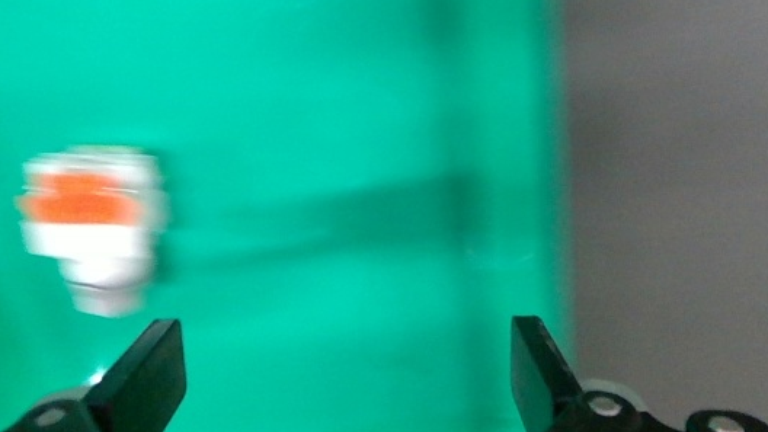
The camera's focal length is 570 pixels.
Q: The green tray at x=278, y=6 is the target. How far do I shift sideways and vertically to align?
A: Slide 1.2 inches to the left and 4.3 inches up.
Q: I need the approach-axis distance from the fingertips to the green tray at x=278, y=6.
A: 2.1 inches.
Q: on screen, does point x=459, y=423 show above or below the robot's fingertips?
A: In the picture, point x=459, y=423 is below the robot's fingertips.
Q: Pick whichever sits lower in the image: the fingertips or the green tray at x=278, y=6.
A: In the image, the fingertips appear lower than the green tray at x=278, y=6.
